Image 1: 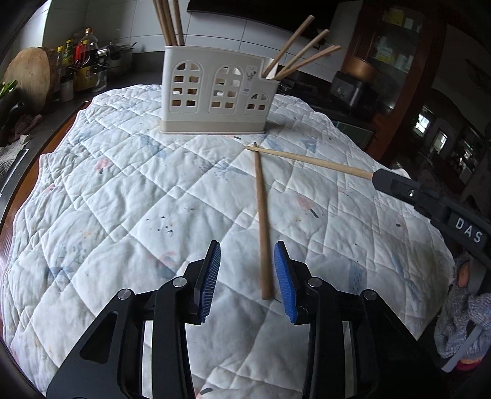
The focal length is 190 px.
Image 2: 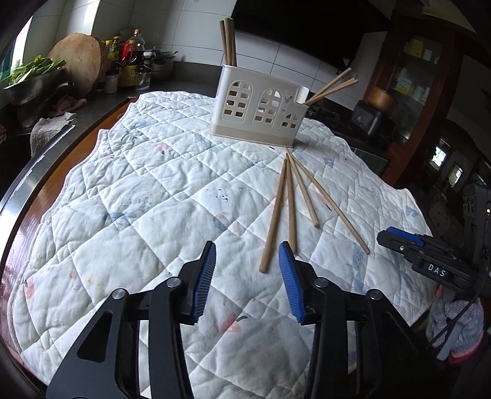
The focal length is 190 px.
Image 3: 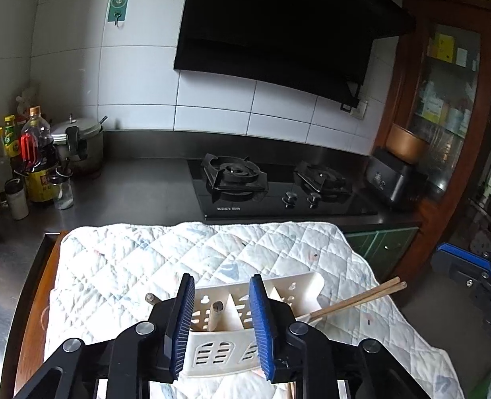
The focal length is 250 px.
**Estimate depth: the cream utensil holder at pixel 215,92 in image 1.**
9.9 inches

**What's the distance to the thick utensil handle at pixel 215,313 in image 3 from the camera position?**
10.7 inches

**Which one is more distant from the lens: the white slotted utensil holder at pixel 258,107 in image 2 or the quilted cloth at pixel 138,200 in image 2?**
The white slotted utensil holder

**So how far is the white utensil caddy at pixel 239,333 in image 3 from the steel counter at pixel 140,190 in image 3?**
25.0 inches

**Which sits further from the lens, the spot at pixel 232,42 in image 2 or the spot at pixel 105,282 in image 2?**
The spot at pixel 232,42 in image 2

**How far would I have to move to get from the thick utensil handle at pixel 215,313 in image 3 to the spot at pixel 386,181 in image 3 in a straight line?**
42.1 inches

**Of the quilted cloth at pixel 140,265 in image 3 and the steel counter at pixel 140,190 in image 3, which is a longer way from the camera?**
The steel counter

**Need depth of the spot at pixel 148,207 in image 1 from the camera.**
6.7 inches

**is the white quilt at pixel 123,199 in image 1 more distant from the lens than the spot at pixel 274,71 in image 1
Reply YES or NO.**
NO

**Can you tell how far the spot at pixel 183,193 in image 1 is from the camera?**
7.7 inches

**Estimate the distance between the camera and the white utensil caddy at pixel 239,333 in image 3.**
8.8 inches

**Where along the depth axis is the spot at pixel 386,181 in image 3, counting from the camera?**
40.7 inches

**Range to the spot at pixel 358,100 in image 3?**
44.0 inches

